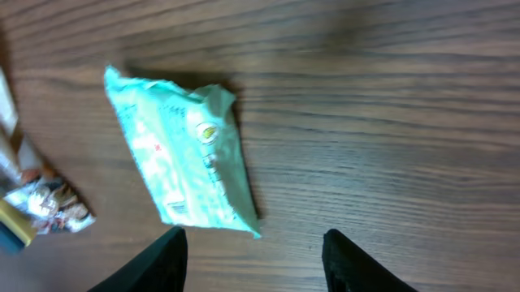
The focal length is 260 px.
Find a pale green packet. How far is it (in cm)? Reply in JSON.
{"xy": [175, 120], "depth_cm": 13.5}
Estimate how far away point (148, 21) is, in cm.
14.9
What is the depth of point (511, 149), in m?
0.135
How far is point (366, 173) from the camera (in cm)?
16.1
